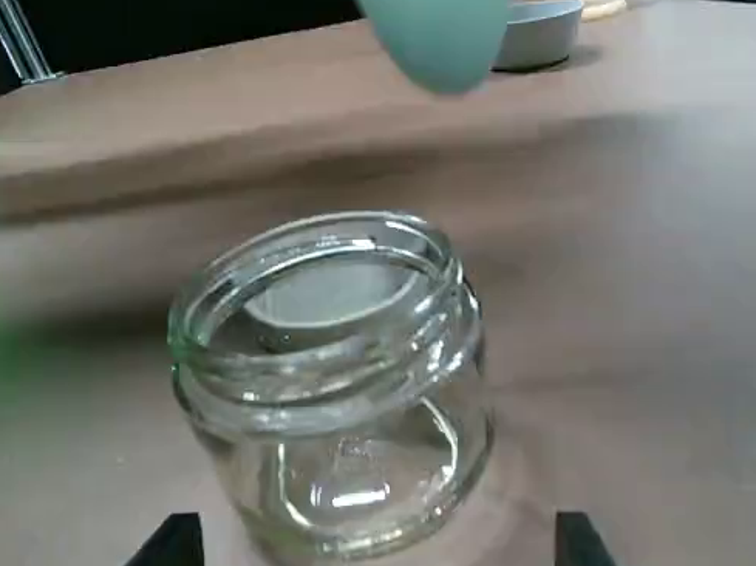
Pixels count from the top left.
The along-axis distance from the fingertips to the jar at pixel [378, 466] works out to 1.1 centimeters.
